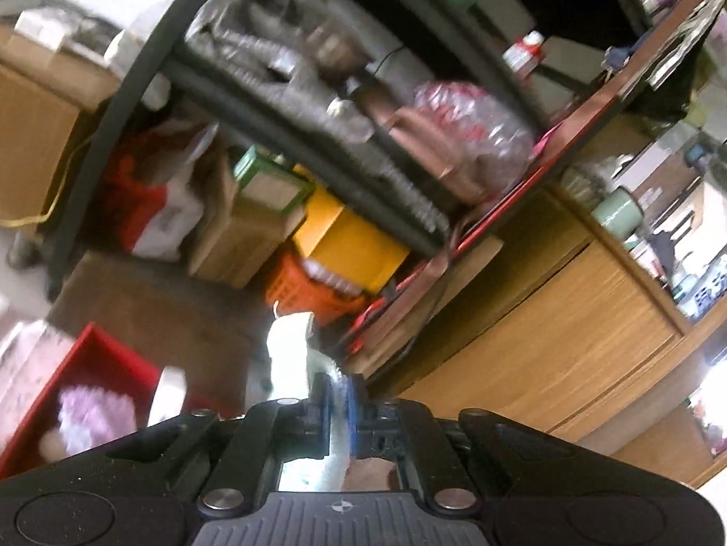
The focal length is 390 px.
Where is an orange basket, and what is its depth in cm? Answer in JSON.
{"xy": [291, 287], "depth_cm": 79.3}
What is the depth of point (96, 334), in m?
0.301
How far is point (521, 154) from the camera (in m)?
0.521
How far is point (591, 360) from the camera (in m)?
0.588
